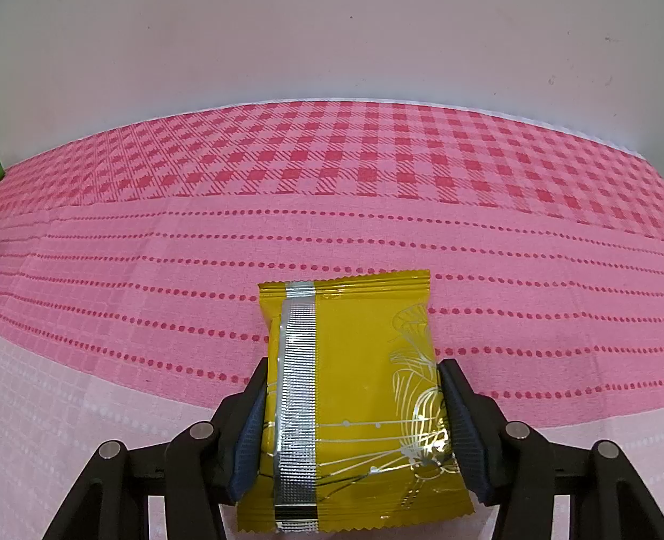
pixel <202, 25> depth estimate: 25.0 centimetres.
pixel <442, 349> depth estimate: 12.7 centimetres.
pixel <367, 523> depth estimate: 7.1 centimetres.
